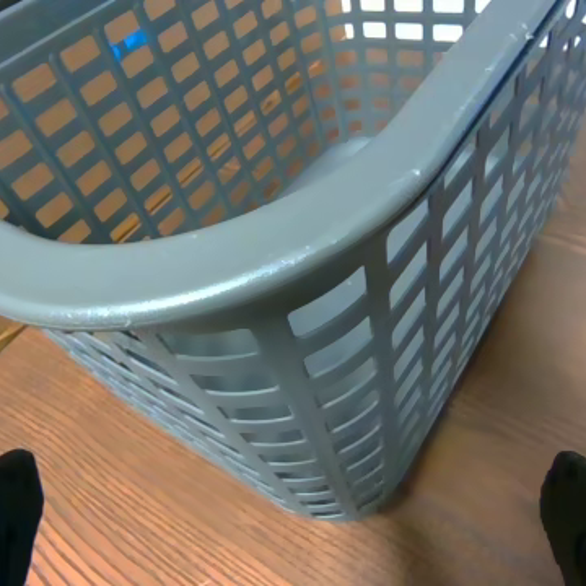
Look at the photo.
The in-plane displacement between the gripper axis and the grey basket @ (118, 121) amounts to 11.9 cm to the left and 1.8 cm up.
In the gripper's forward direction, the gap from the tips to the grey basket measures 31.6 cm.
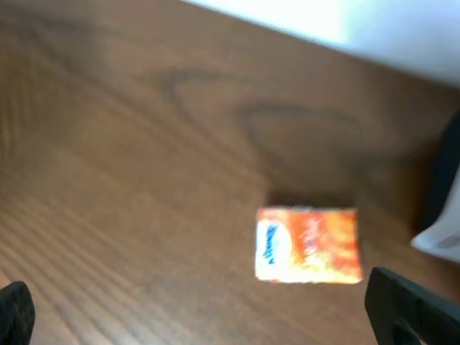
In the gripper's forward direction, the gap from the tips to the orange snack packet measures 13.9 cm.
